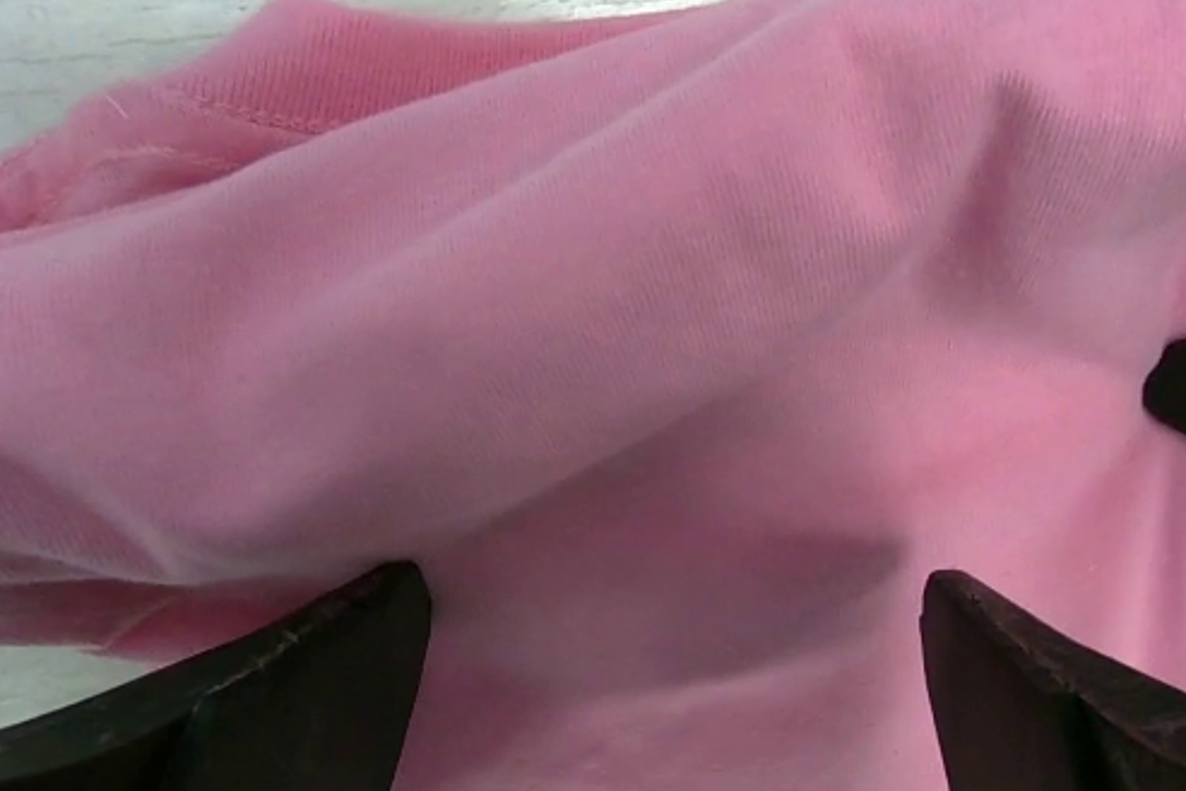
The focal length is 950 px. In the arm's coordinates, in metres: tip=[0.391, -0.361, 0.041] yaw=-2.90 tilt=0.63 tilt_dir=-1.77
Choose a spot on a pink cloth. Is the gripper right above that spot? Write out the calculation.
Pink cloth: at (703, 328)
Where the gripper would land: (669, 588)
Error right in the image ≈ 0.000 m
Error up in the image ≈ 0.044 m
Image right, in the arm's axes = (cos(yaw), sin(yaw)) = (cos(-2.90), sin(-2.90)) = (-0.971, -0.239)
Image up, in the arm's axes = (-sin(yaw), cos(yaw)) = (0.239, -0.971)
Move = error right × image right + error up × image up = 0.000 × (-0.971, -0.239) + 0.044 × (0.239, -0.971) = (0.011, -0.043) m
Target = tip + move = (0.391, -0.361) + (0.011, -0.043) = (0.402, -0.404) m
Length of the move = √(0.011² + (-0.043)²) = 0.044 m
Lined up (within 0.02 m)? 0.044 ≥ 0.02, so no
